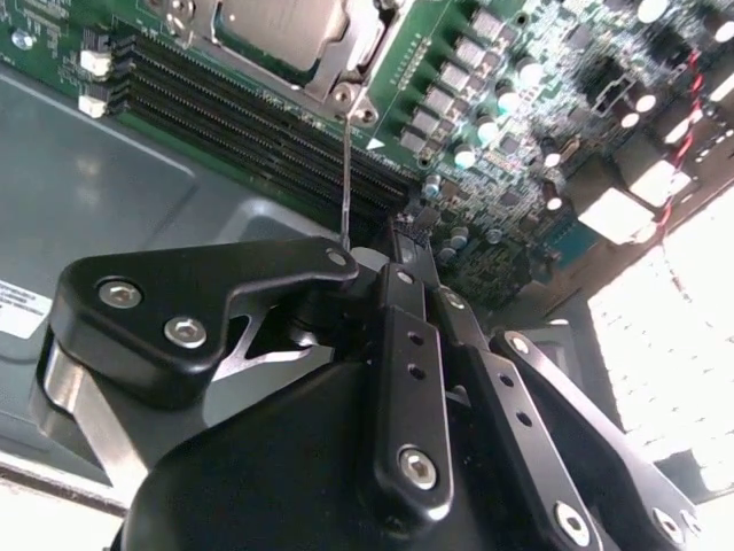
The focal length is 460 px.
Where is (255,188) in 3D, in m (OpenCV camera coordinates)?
(-0.055, -0.042, 0.227)

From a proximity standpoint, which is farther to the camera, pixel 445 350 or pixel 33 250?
pixel 33 250

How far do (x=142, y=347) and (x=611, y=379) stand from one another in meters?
0.157

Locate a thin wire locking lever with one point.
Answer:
(348, 172)

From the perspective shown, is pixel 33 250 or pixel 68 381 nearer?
pixel 68 381

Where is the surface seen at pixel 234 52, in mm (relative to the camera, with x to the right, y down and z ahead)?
(-53, -88, 180)

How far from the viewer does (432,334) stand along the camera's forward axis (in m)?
0.097

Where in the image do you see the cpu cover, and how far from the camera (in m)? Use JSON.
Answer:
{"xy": [350, 48], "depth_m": 0.169}

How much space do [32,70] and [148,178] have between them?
0.073 metres

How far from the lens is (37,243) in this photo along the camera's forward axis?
159 millimetres

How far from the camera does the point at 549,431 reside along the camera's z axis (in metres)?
0.102

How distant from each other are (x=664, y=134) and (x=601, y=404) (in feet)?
0.335

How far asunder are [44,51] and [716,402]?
11.17 inches

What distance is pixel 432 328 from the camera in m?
0.099

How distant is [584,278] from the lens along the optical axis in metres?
0.199

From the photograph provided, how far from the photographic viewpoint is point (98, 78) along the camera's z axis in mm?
185

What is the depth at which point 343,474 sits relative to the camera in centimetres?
6.6

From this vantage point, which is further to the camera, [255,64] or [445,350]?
[255,64]

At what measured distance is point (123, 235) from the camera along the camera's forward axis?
0.178 metres
